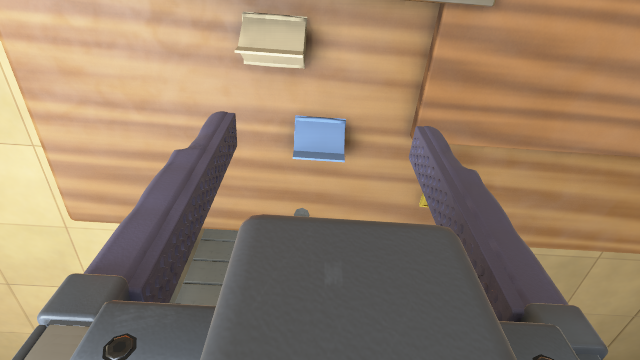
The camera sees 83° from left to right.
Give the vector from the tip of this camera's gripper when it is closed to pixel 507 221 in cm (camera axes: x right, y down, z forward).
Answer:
(5.3, 3.3, -6.0)

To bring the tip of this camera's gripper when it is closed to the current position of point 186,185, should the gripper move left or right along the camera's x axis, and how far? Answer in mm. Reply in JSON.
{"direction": "left", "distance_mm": 43}

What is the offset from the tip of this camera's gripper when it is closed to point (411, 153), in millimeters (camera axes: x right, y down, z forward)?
(40, 8, 1)

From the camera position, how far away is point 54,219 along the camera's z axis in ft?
4.588

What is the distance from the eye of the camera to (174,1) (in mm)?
330

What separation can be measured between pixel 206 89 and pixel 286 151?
108 mm

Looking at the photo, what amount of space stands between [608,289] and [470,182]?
1.988m

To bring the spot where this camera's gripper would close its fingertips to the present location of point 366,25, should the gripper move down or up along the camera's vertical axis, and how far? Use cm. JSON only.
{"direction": "up", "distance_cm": 12.5}

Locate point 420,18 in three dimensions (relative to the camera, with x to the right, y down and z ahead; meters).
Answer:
(0.094, -0.151, 0.337)

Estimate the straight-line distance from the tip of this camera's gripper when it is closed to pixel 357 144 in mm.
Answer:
246

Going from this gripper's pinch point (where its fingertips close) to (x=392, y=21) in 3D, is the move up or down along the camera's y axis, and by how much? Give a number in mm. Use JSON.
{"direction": "up", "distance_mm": 128}

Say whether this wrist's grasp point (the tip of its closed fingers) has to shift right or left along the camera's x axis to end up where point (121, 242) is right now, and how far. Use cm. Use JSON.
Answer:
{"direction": "left", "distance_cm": 5.1}

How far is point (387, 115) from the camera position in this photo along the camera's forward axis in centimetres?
39.0

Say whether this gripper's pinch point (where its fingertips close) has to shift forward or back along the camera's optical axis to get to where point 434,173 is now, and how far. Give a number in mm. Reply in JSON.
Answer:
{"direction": "back", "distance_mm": 32}

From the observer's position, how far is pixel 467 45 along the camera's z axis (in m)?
0.335

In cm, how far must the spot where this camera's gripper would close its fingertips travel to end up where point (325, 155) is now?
20.3

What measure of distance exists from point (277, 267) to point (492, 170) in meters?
0.439

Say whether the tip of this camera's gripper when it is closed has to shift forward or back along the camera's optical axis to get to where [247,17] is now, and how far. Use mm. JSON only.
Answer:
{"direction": "forward", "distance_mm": 166}

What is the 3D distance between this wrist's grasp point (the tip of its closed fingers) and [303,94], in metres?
0.222

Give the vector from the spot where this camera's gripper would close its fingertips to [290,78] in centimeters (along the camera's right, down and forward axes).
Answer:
(-3.2, -8.3, 20.1)
